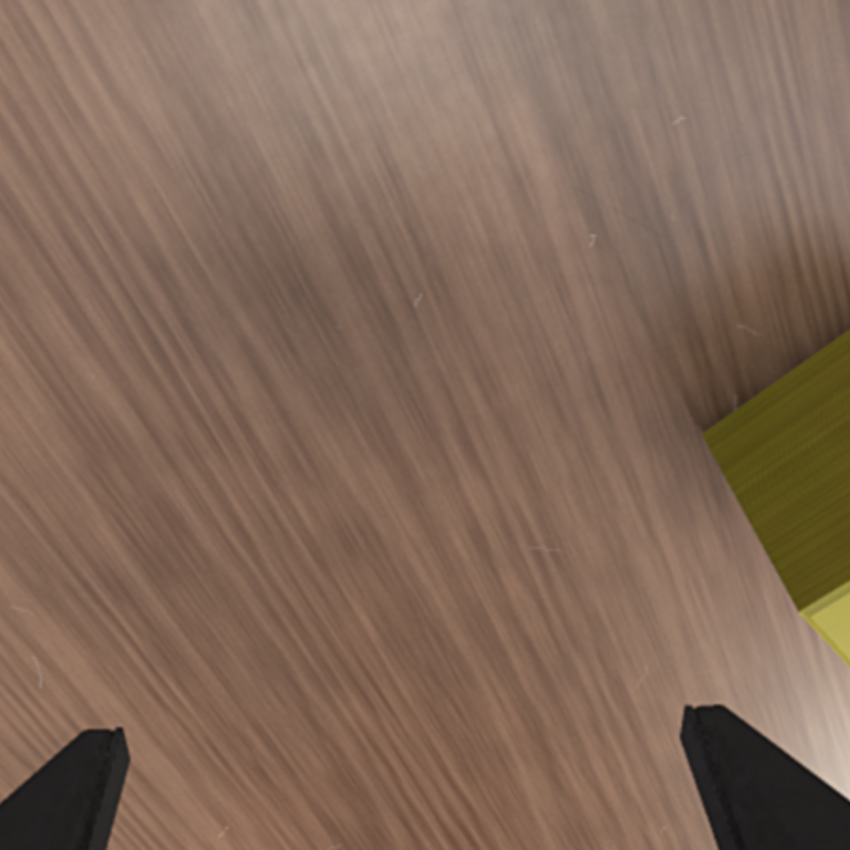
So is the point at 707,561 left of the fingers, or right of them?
right
